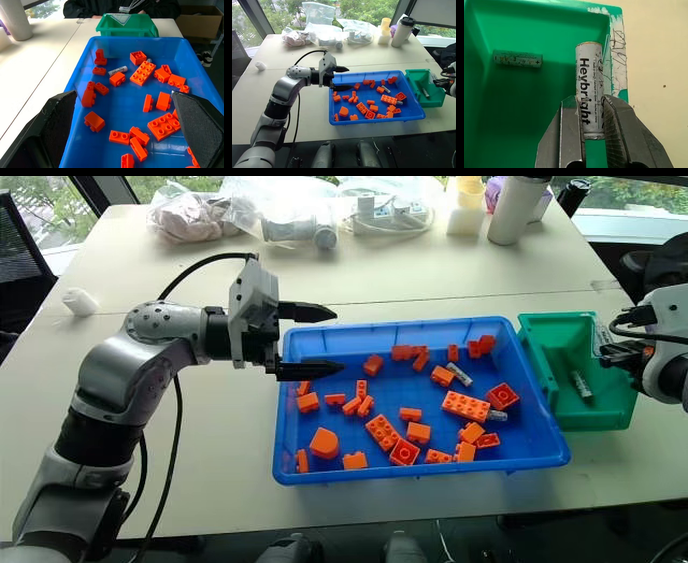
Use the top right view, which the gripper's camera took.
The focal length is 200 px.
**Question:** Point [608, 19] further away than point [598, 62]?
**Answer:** yes

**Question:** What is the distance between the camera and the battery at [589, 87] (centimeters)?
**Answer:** 10.4 cm

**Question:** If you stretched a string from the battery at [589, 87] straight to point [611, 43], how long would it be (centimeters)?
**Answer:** 4.7 cm

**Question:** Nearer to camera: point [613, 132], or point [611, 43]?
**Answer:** point [613, 132]

